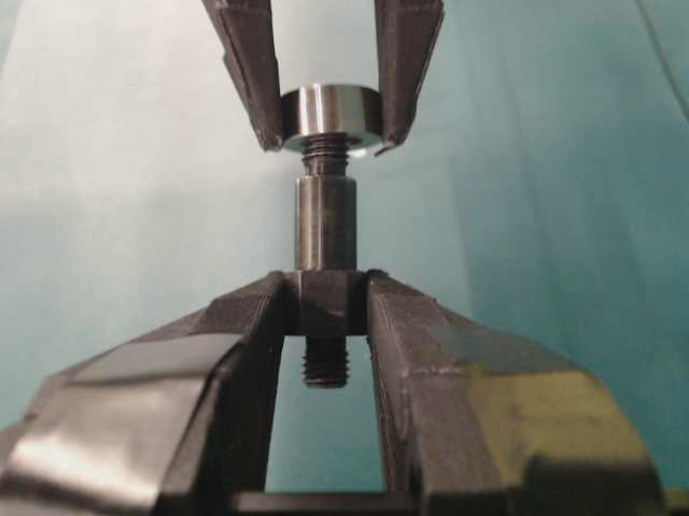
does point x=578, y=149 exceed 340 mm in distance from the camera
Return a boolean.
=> False
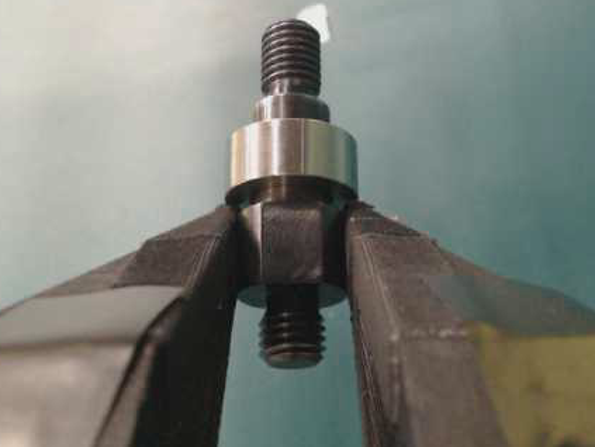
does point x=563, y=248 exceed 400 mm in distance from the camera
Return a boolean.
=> False
